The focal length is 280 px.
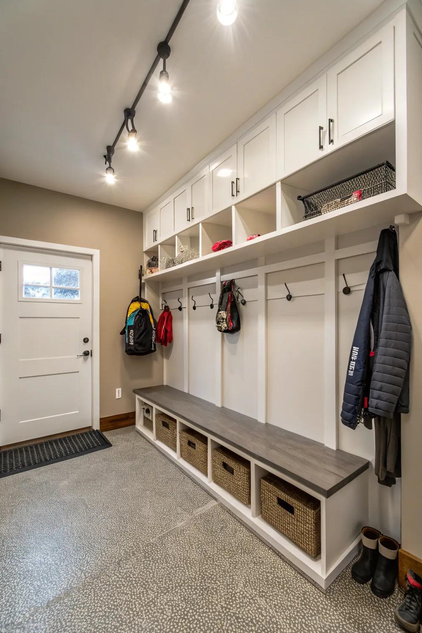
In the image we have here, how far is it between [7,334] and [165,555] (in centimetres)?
257

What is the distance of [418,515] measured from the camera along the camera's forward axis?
139 cm

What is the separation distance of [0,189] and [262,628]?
391cm

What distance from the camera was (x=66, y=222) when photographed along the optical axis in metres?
3.20

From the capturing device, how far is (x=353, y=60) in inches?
55.1

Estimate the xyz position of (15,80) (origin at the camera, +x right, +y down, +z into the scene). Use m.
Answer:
(-1.20, -1.45, 1.70)

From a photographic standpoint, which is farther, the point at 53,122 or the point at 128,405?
the point at 128,405

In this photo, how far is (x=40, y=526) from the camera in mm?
1835

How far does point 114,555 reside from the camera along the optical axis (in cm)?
159

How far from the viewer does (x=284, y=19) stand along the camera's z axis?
4.48 ft

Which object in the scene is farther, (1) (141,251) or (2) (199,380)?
(1) (141,251)

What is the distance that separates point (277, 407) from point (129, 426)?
2.17 metres

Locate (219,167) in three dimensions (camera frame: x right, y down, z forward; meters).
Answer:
(0.07, -1.24, 2.31)

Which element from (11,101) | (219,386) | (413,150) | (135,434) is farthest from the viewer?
(135,434)

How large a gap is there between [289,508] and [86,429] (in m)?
2.62

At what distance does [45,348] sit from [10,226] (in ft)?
4.39

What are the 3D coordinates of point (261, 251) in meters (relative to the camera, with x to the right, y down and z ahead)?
(0.40, -0.51, 2.17)

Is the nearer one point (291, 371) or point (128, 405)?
point (291, 371)

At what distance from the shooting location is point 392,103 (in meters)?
1.25

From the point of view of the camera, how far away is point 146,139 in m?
2.22

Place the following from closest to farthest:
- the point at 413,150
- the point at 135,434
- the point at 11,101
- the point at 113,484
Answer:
1. the point at 413,150
2. the point at 11,101
3. the point at 113,484
4. the point at 135,434

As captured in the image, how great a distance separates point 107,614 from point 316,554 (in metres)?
1.05

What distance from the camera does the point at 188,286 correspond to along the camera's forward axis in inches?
127
